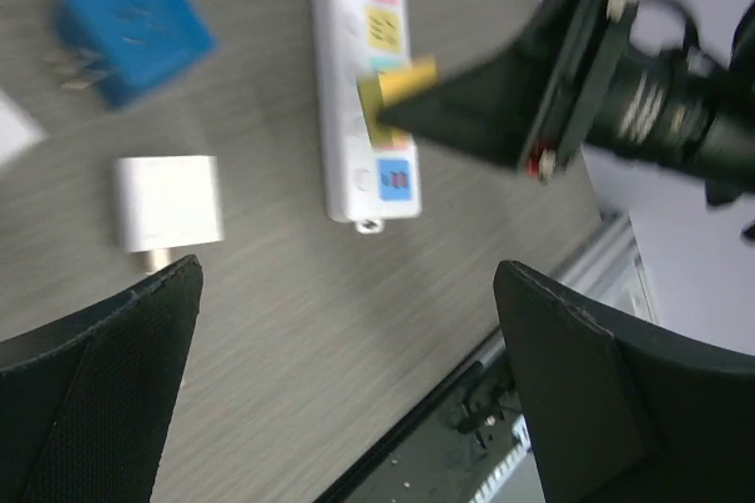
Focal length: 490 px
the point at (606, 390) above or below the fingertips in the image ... below
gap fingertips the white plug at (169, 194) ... 186 mm
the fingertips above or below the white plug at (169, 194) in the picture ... below
